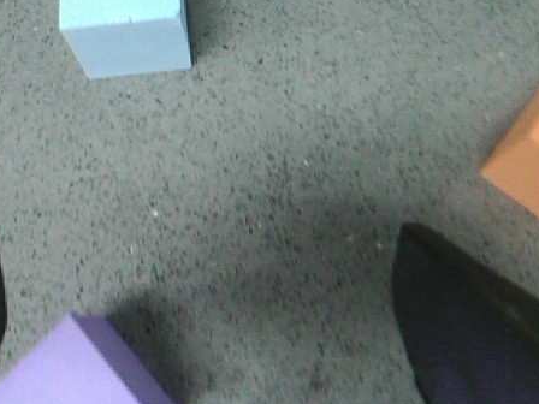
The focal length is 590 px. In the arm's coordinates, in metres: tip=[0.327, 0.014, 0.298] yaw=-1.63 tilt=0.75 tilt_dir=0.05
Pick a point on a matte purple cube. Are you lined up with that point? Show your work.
Matte purple cube: pixel (81, 372)
Where the gripper would land if lowered straight down: (250, 324)
Gap right in the picture ~ -0.063 m
Gap up in the picture ~ -0.019 m
Picture right, in the arm's axes = (cos(yaw), sin(yaw)) = (cos(-1.63), sin(-1.63)) = (-0.059, -0.998)
Picture up, in the arm's axes = (-sin(yaw), cos(yaw)) = (0.998, -0.059)
Move = gap right * picture right + gap up * picture up = -0.063 * (-0.059, -0.998) + (-0.019) * (0.998, -0.059) = (-0.015, 0.064) m
New position = tip + move = (0.327, 0.014) + (-0.015, 0.064) = (0.312, 0.078) m
Distance to move = sqrt((-0.015)**2 + 0.064**2) = 0.066 m
Lined up (within 0.02 m)? 0.066 >= 0.02, so no
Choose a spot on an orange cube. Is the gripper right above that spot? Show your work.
Orange cube: pixel (535, 165)
Where the gripper would land if lowered straight down: (250, 324)
Gap right in the picture ~ 0.128 m
Gap up in the picture ~ 0.060 m
Picture right, in the arm's axes = (cos(yaw), sin(yaw)) = (cos(-1.63), sin(-1.63)) = (-0.059, -0.998)
Picture up, in the arm's axes = (-sin(yaw), cos(yaw)) = (0.998, -0.059)
Move = gap right * picture right + gap up * picture up = 0.128 * (-0.059, -0.998) + 0.060 * (0.998, -0.059) = (0.052, -0.131) m
New position = tip + move = (0.327, 0.014) + (0.052, -0.131) = (0.379, -0.117) m
Distance to move = sqrt(0.052**2 + (-0.131)**2) = 0.141 m
Lined up (within 0.02 m)? 0.141 >= 0.02, so no
